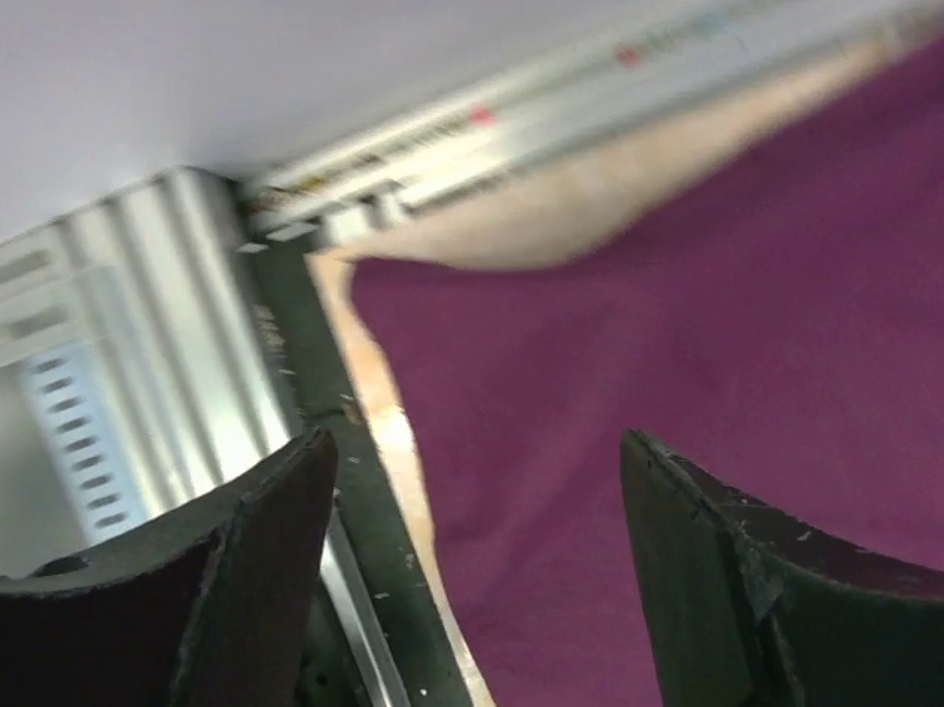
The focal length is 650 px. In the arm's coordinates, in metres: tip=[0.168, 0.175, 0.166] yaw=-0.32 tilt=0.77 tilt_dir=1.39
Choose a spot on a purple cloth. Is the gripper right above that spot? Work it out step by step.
Purple cloth: at (830, 320)
Spot straight below the gripper: (519, 366)
Error right in the image ≈ 0.133 m
Error up in the image ≈ 0.022 m
Image right, in the arm's axes = (cos(yaw), sin(yaw)) = (cos(-0.32), sin(-0.32)) = (0.949, -0.315)
Image up, in the arm's axes = (-sin(yaw), cos(yaw)) = (0.315, 0.949)
Move = error right · image right + error up · image up = 0.133 · (0.949, -0.315) + 0.022 · (0.315, 0.949) = (0.133, -0.021) m
Target = tip + move = (0.168, 0.175) + (0.133, -0.021) = (0.301, 0.154) m
Length of the move = √(0.133² + (-0.021)²) = 0.135 m
Lined up (within 0.02 m)? 0.135 ≥ 0.02, so no
